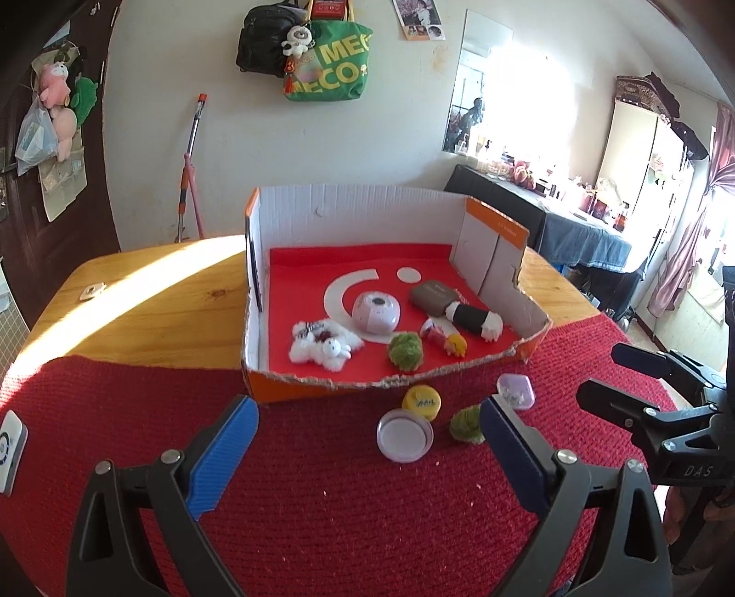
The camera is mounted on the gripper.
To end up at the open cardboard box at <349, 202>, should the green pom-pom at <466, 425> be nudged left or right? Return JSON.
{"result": "left"}
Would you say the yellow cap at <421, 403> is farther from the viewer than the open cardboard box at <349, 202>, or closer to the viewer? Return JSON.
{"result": "closer"}
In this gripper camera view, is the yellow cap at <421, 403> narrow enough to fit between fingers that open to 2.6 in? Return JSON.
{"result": true}
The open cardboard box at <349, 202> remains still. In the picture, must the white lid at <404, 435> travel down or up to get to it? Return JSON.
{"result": "up"}
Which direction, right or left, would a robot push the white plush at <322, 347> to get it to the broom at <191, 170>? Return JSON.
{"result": "left"}
